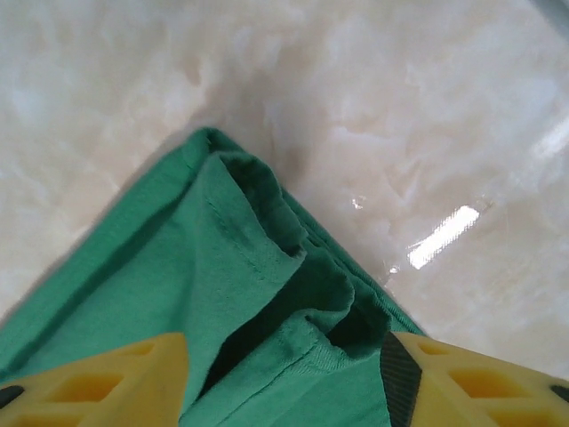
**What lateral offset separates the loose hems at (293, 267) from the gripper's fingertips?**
right: 0.3 cm

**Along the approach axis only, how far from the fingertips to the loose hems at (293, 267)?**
roughly 3.7 cm

